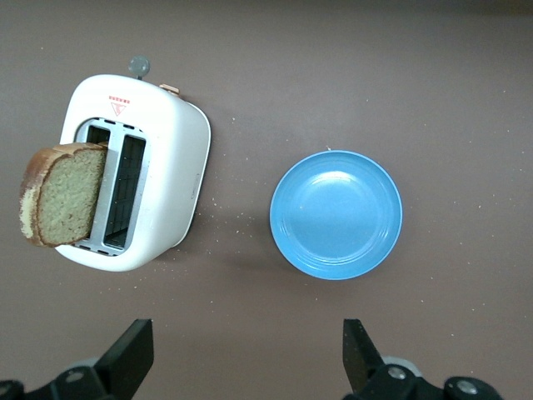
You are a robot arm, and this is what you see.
In the wrist camera view, aligning the jaws with the blue plate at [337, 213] takes a move of 12 centimeters to the right and 2 centimeters up.
The white toaster lies to the gripper's left.
Ignoring sideways offset, the white toaster is ahead of the fingertips along the tool axis by 21 centimeters.
